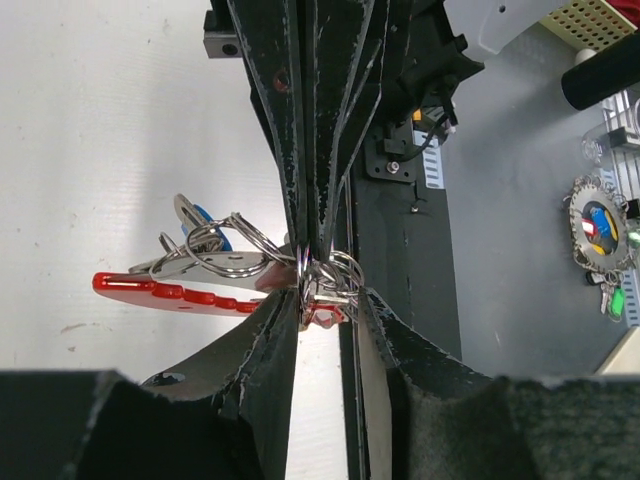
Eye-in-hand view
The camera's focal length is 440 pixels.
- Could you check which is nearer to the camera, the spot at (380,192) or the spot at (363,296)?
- The spot at (363,296)
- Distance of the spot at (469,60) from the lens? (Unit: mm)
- 408mm
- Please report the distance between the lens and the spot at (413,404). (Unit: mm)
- 51mm
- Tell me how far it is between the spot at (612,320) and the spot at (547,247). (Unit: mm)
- 159mm
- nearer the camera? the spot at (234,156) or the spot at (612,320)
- The spot at (234,156)
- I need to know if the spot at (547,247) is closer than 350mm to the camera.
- No
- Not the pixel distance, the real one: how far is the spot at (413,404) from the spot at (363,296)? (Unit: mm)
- 83mm
